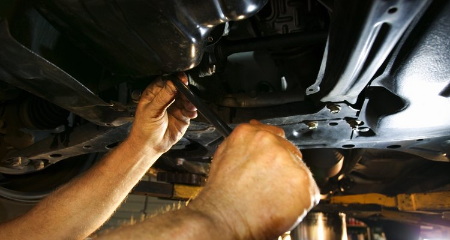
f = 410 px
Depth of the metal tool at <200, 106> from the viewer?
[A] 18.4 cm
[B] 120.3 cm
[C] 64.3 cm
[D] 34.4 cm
[C] 64.3 cm
